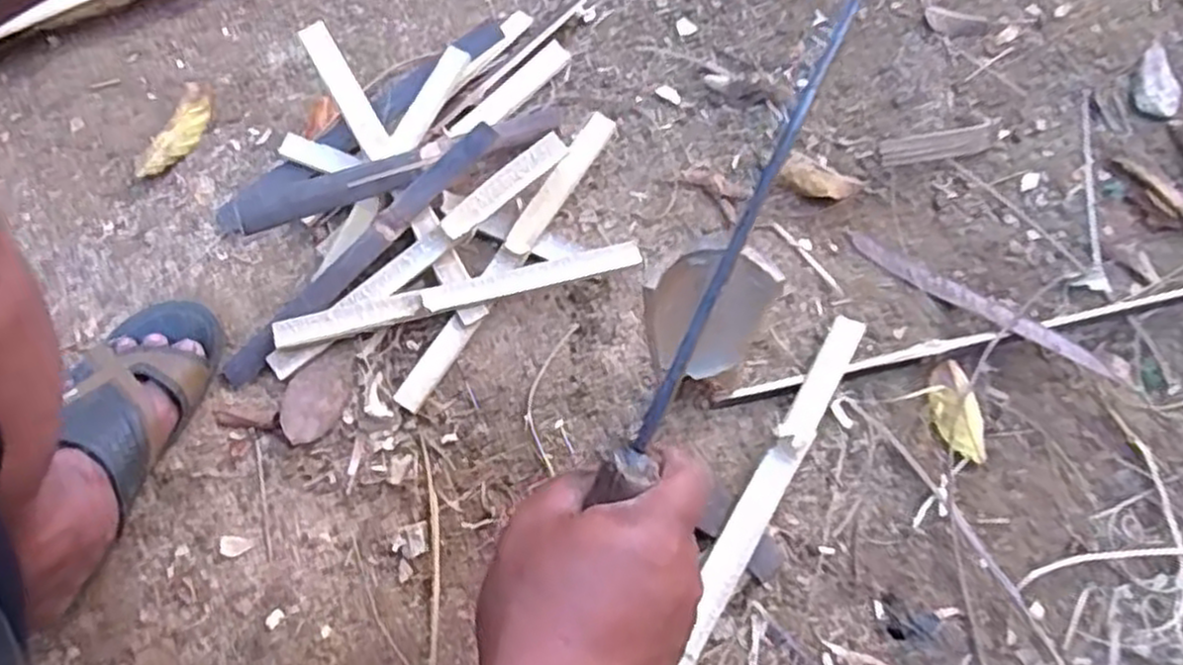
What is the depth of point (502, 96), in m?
0.753
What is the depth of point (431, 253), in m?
0.667
